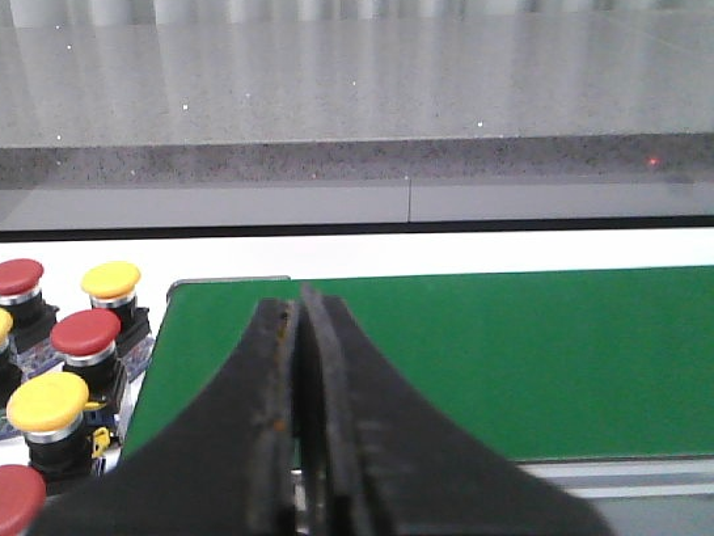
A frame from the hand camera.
A crop window starts centred on the image; to move it farther from the yellow button @ (x=49, y=401), should it slide left or right? Answer: Right.
If you push the yellow button @ (x=49, y=401) toward the centre of the photo, on which side of it are you, left or right? Answer: Left.
